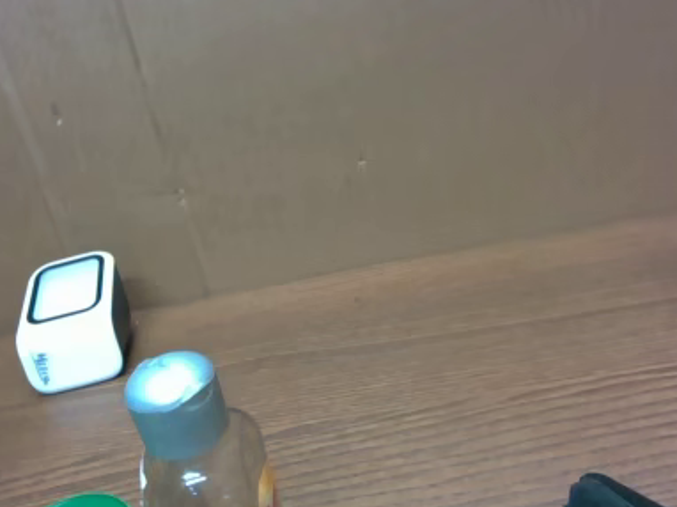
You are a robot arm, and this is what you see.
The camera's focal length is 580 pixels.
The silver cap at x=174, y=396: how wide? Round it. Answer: 0.03 metres.
